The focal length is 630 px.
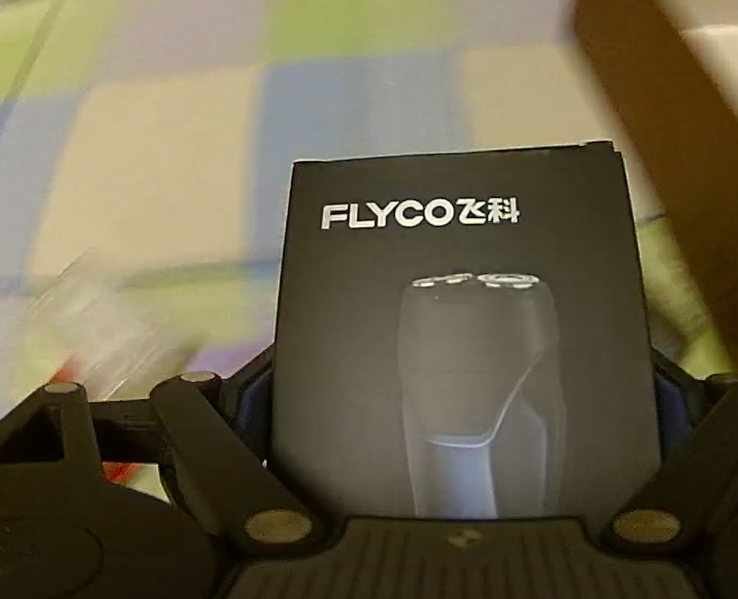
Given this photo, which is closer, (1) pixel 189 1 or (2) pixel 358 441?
(2) pixel 358 441

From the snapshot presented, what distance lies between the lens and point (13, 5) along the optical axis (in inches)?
19.47

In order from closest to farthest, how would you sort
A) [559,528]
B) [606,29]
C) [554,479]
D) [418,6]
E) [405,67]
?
[559,528] < [554,479] < [606,29] < [405,67] < [418,6]

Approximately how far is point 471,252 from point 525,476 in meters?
0.045

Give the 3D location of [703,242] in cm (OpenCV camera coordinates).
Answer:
(17.8, -2.6, 30.1)

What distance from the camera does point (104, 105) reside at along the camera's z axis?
42.2cm

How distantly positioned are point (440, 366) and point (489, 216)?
0.109 ft

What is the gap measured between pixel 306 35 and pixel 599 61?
0.725 ft

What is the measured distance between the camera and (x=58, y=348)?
0.306 m

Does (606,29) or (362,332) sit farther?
(606,29)

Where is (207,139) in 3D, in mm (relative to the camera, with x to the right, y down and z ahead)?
(-110, -103, 401)

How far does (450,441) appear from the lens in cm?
11.0

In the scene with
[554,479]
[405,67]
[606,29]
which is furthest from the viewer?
[405,67]

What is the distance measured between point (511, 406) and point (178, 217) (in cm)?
30.5

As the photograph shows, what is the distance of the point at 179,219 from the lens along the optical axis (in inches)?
14.60

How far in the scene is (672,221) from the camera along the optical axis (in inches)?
13.02

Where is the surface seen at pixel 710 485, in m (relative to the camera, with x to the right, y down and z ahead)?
(0.040, 0.024, 0.066)

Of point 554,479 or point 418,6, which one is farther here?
point 418,6

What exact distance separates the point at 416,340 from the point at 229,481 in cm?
5.2

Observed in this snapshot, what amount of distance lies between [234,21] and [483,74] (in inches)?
8.14

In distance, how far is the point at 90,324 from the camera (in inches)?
12.29

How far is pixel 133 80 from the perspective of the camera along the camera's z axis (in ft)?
1.423

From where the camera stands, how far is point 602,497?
0.335ft
